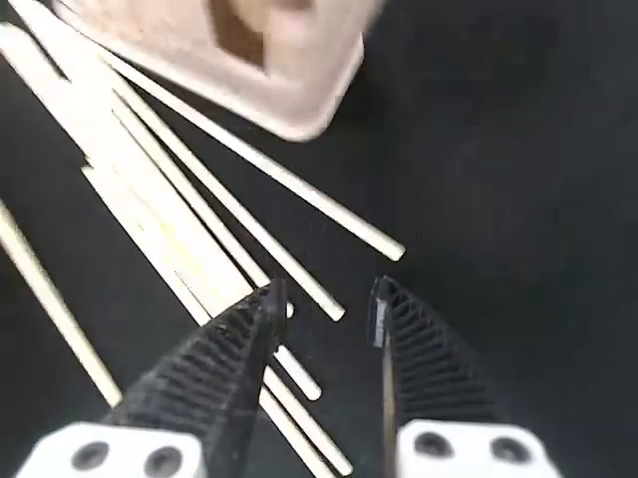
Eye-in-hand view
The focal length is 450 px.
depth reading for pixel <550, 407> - 228 millimeters
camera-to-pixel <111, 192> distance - 213 millimeters
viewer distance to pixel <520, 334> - 228 millimeters
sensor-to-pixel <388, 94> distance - 227 millimeters
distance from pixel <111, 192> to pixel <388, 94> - 143 millimeters
